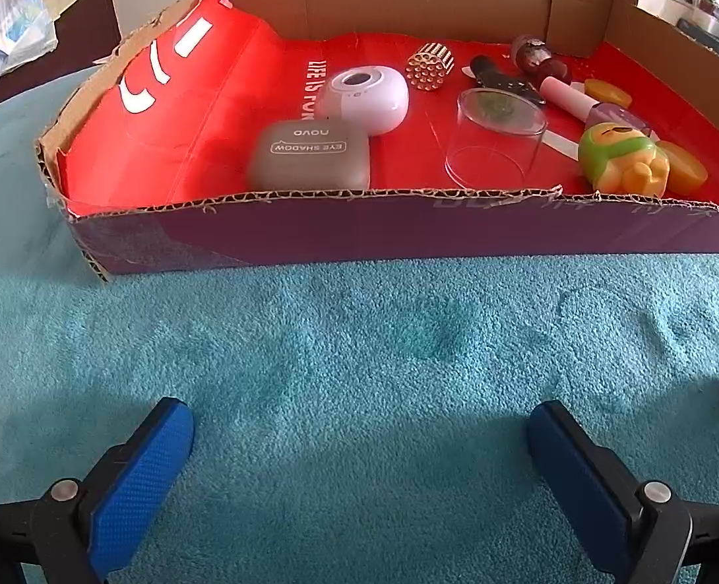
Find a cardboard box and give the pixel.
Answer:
(428, 237)

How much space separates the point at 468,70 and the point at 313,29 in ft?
0.441

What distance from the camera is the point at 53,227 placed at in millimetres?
160

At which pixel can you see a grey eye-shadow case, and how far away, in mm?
[311,156], 150 mm

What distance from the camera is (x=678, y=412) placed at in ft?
0.340

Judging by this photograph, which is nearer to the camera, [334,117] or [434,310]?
[434,310]

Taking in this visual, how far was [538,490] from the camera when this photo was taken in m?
0.094

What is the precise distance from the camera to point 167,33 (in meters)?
0.173

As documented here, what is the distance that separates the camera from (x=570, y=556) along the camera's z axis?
0.268ft

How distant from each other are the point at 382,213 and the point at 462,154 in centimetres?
9.0

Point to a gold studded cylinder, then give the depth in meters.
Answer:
(429, 59), 0.211 meters

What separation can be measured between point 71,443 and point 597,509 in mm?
144

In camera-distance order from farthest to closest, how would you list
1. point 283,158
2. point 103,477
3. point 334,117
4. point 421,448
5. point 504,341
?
point 334,117 > point 283,158 > point 504,341 > point 421,448 > point 103,477

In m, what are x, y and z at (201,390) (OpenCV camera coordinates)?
(-0.047, 0.030, 0.113)

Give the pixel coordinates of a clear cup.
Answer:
[495, 138]

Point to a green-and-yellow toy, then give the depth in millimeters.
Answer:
(623,161), 141 millimeters

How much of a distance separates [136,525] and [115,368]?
62mm

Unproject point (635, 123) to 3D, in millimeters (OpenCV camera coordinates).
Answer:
(162, -98, 183)

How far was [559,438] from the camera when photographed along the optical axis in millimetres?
87

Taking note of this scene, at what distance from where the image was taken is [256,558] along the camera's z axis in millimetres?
84

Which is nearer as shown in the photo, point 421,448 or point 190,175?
point 421,448

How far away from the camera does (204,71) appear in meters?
0.199
